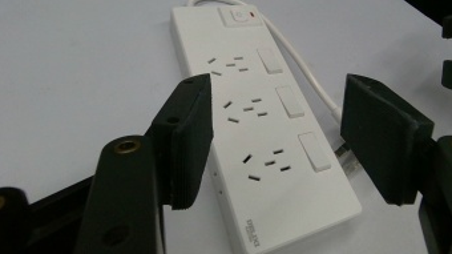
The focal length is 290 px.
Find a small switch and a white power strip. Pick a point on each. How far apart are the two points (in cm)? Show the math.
Small switch: pixel (317, 157), depth ≈ 20.3 cm
White power strip: pixel (286, 194), depth ≈ 18.3 cm
Difference across the image ≈ 3.0 cm
Depth difference = 20.3 - 18.3 = 2.0 cm
Distance = √(difference across the image² + depth difference²) = √(3.0² + 2.0²) = 3.6 cm
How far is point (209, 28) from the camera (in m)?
0.258
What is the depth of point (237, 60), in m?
0.243
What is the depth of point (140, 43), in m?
0.261
